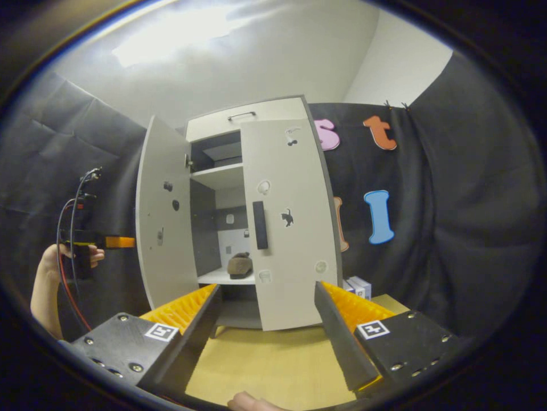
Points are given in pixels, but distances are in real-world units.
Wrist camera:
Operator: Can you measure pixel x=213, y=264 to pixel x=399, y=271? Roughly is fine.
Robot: About 1.04 m
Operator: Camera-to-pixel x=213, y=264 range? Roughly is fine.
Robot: About 0.78 m
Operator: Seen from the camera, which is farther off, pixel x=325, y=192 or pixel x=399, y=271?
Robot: Pixel x=399, y=271
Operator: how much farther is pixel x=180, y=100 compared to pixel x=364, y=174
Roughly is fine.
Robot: About 0.75 m
